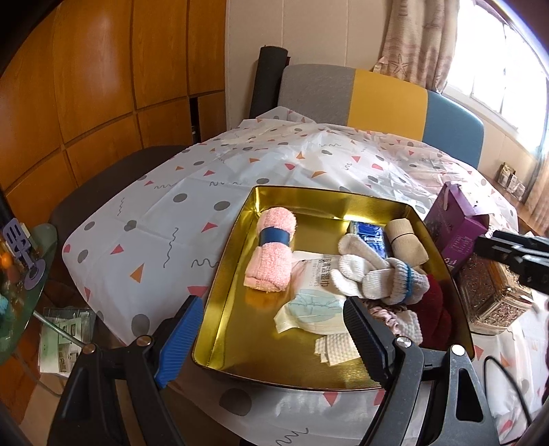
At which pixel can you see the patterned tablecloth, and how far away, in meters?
(164, 206), 0.381 meters

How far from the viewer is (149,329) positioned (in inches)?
7.80

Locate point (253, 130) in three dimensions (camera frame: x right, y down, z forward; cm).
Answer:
(-8.1, -46.3, 80.1)

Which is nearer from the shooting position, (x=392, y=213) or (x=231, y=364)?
(x=231, y=364)

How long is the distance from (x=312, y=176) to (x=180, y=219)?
0.29 meters

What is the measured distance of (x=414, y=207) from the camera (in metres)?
0.40

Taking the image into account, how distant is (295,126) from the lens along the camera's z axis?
0.77 metres

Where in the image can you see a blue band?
(274, 236)

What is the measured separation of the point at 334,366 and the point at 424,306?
12.7 cm

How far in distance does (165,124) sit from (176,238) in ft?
3.03

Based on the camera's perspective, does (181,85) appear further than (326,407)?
Yes

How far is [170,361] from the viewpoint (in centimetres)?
6.6

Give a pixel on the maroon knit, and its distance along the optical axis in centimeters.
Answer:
[437,308], 18.1 centimeters

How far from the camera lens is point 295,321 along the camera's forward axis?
0.645 feet

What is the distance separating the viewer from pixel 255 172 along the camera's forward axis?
1.517 feet

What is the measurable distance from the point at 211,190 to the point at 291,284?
283 millimetres

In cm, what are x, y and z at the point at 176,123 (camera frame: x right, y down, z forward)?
(-53.4, -64.2, 94.5)

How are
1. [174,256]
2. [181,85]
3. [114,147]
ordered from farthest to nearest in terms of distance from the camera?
[181,85]
[114,147]
[174,256]

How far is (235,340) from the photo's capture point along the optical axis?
19.7 centimetres

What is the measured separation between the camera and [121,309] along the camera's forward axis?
0.698ft

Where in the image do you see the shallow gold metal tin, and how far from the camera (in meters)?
(237, 247), 0.266 meters
